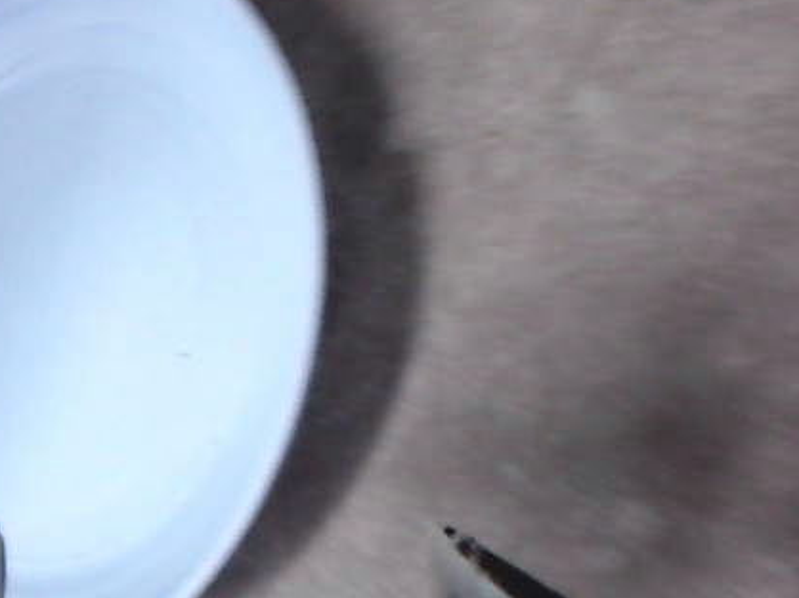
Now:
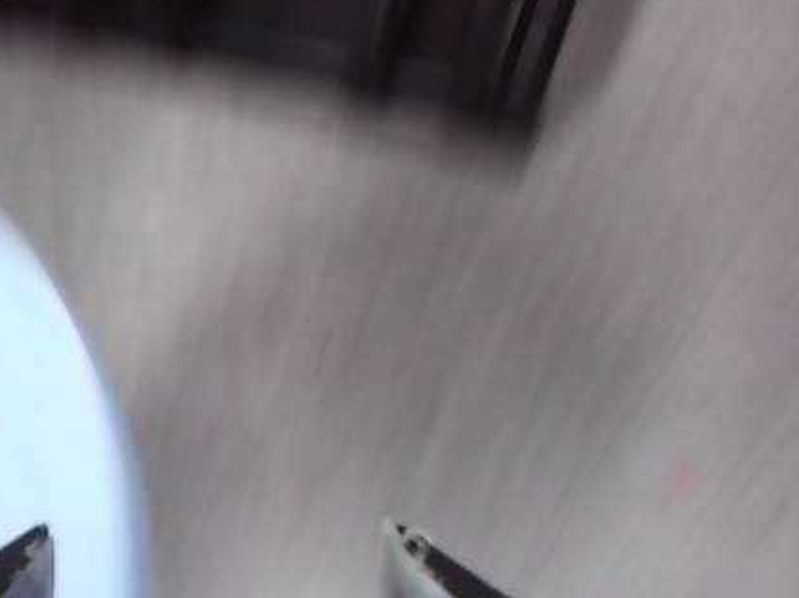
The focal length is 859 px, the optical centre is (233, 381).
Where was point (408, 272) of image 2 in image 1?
out of view
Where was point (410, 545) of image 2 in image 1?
on the gripper
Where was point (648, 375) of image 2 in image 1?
out of view
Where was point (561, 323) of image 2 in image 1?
out of view
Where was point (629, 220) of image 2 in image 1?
out of view
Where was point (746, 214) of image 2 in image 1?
out of view
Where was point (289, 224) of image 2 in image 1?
out of view
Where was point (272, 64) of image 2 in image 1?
out of view
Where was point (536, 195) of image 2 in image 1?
out of view
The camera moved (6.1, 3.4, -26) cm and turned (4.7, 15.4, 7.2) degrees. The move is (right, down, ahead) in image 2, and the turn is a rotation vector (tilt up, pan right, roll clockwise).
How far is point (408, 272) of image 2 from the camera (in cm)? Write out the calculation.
Match in image 1: out of view, so can't triangulate
Estimated depth ≈ 40.3 cm
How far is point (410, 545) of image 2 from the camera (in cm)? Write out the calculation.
Match in image 1: it moves with the camera, so can't triangulate
Estimated depth ≈ 12.7 cm
